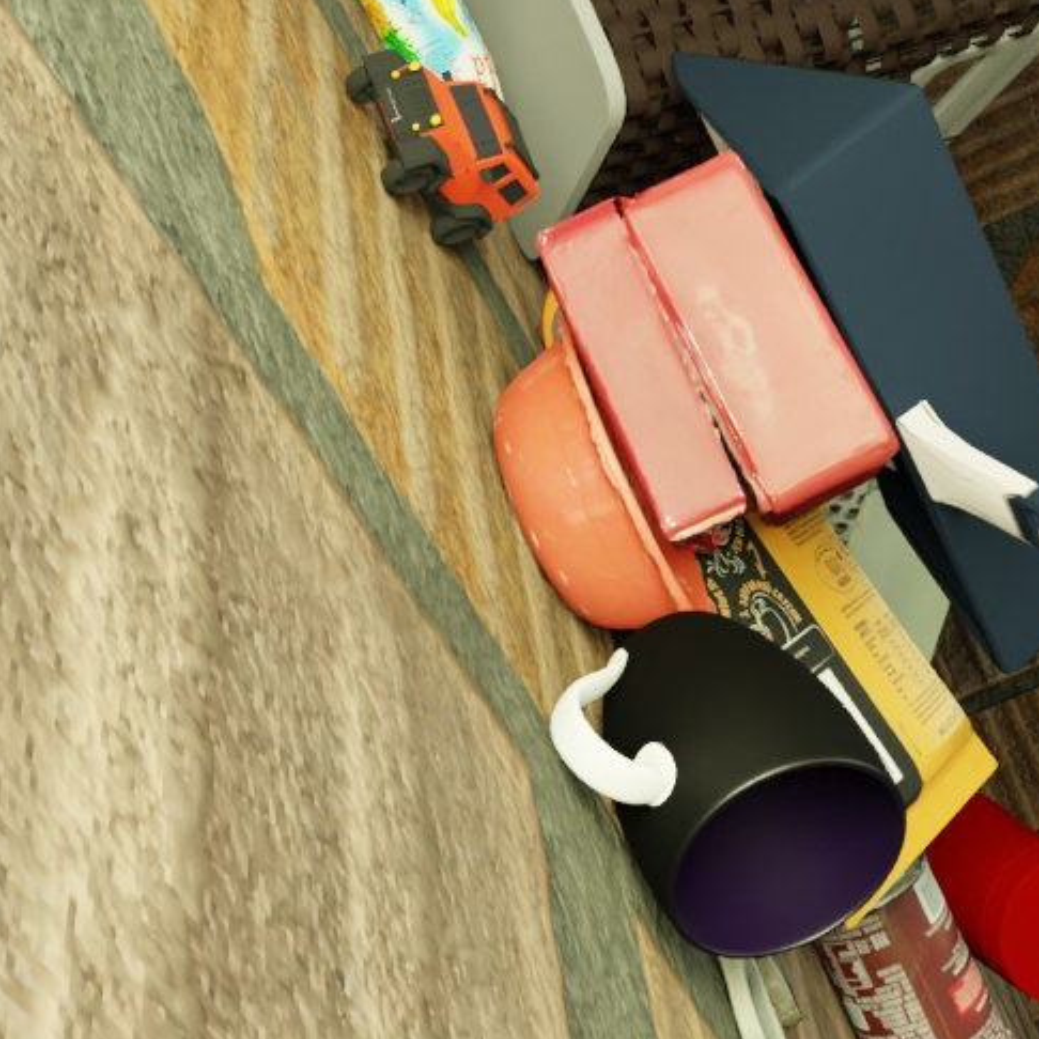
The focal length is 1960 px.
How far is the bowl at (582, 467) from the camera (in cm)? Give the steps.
Opposite edges: (552, 341), (706, 612)
Real size ≈ 11.5 cm
Apparent size = sqrt((706 - 552)^2 + (612 - 341)^2) = 312 px
Depth = focal length * real size / apparent size = 1960 * 11.5 / 312 = 72.2 cm
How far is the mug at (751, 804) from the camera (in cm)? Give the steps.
Opposite edges: (636, 629), (836, 927)
Real size ≈ 11.7 cm
Apparent size = sqrt((836 - 636)^2 + (927 - 629)^2) = 359 px
Depth = focal length * real size / apparent size = 1960 * 11.7 / 359 = 63.9 cm
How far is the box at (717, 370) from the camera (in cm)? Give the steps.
Opposite edges: (638, 194), (790, 517)
Real size ≈ 13.4 cm
Apparent size = sqrt((790 - 638)^2 + (517 - 194)^2) = 357 px
Depth = focal length * real size / apparent size = 1960 * 13.4 / 357 = 73.6 cm
